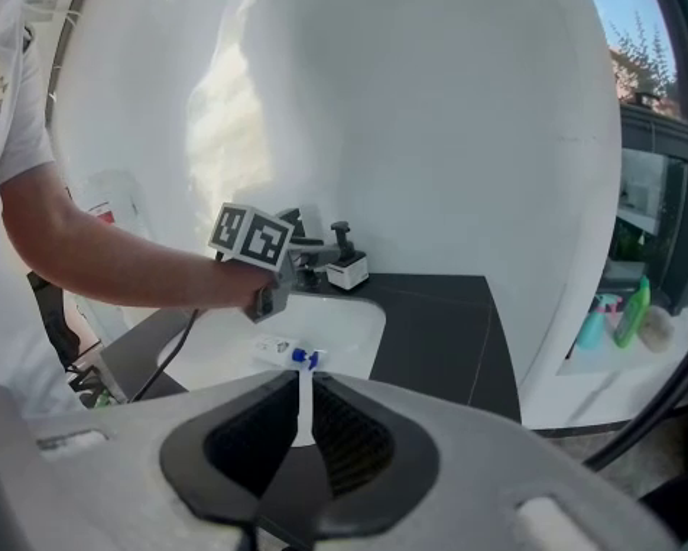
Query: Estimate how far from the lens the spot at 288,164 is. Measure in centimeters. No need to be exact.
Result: 45
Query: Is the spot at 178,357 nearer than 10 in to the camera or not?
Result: No.
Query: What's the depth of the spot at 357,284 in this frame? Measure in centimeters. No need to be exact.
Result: 47
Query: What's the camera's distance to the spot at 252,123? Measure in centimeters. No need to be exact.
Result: 42
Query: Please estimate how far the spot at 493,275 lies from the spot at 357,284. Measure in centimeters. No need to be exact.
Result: 29
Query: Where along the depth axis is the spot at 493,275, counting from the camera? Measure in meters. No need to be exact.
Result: 0.44
